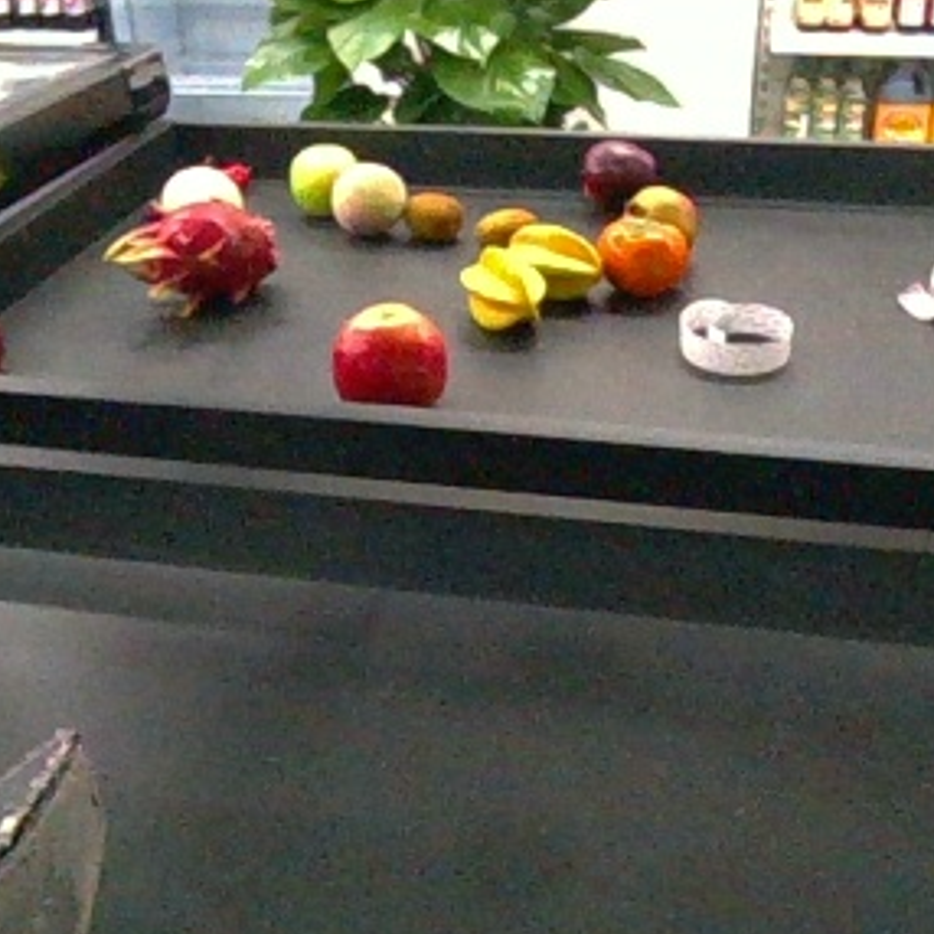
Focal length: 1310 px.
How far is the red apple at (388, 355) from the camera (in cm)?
107.4
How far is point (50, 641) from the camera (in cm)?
82.1
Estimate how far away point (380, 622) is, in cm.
83.0
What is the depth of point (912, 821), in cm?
67.6
